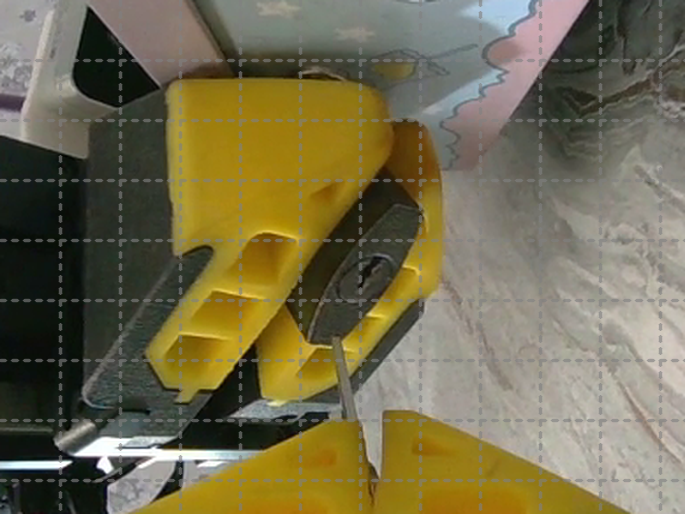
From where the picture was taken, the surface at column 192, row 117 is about 11.7 cm away.
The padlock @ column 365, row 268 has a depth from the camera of 12.2 cm.
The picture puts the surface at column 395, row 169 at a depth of 12.1 cm.
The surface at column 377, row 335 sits 14.7 cm from the camera.
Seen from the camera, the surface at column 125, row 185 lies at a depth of 12.7 cm.
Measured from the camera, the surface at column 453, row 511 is 7.4 cm away.
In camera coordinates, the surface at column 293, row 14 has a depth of 10.3 cm.
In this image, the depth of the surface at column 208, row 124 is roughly 11.6 cm.
